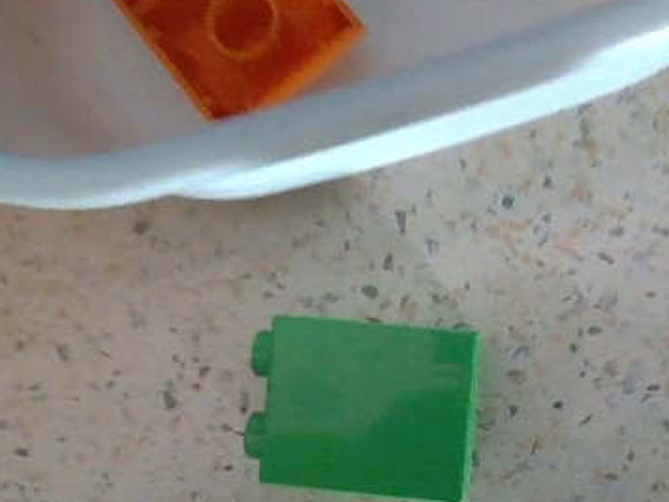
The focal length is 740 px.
What's the distance from my viewpoint to the white tray near (591, 47)? Answer in mm. Tell me briefly.
Around 84 millimetres.

Give me the depth of the spot at pixel (273, 156). Answer in mm. Answer in a sentence.
It's 91 millimetres away.

What is the distance between the camera and the spot at pixel (348, 25)? Answer in mm. Tell me briefly.
Approximately 133 millimetres.

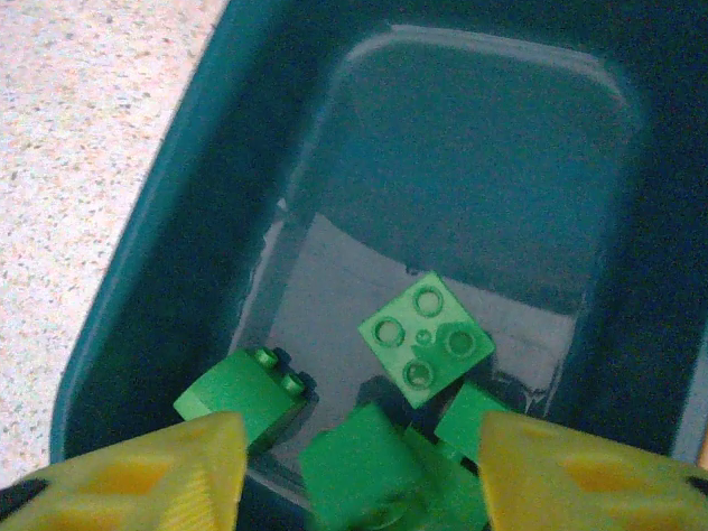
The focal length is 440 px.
What's the distance from my viewpoint to the blurred green lego near (359, 462)? Answer in mm. Tell me briefly.
Around 125 millimetres.

Give me the depth of the spot at pixel (231, 298). Answer in mm. Answer in a sentence.
It's 190 millimetres away.

What is the distance between the camera and the spot at pixel (182, 123)? Answer in mm. Tell me briefly.
Approximately 146 millimetres.

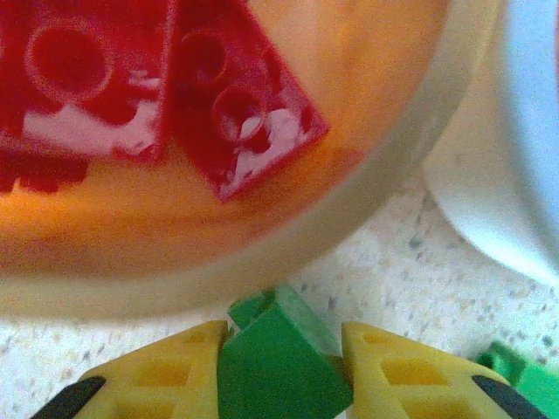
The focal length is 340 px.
What's the distance from my viewpoint to the orange tray near (262, 271)? Answer in mm. Tell me briefly.
Around 40 millimetres.

Give me the depth of the green lego near (275, 367). Answer in mm. Answer in a sentence.
It's 74 millimetres away.

What is the distance between the camera and the spot at pixel (264, 86)? Answer in mm. Tell me briefly.
Approximately 79 millimetres.

